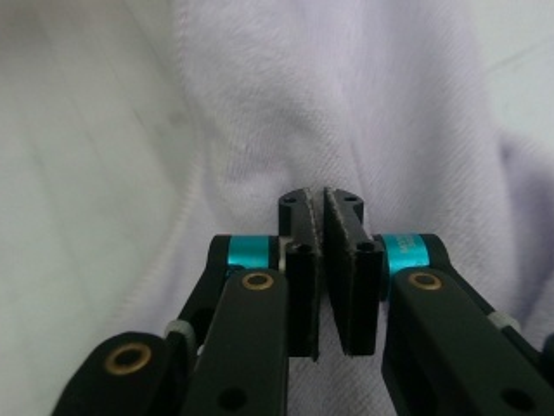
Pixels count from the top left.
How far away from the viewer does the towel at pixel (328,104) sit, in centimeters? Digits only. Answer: 12
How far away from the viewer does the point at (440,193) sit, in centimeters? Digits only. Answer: 13
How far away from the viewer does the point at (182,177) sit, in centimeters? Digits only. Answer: 16
